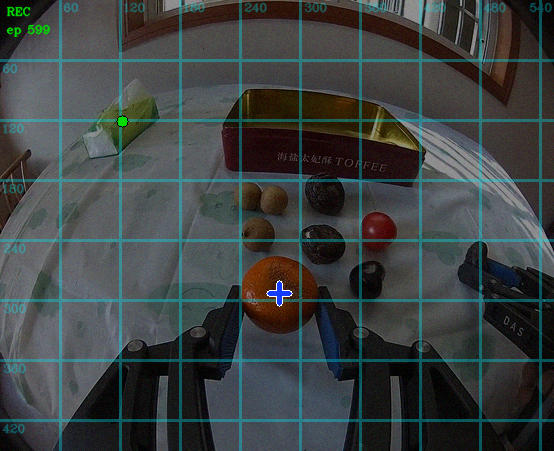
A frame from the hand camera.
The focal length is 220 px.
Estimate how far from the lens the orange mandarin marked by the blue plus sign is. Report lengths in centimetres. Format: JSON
{"result_cm": 9.8}
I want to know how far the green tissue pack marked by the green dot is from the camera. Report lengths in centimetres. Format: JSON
{"result_cm": 25.6}
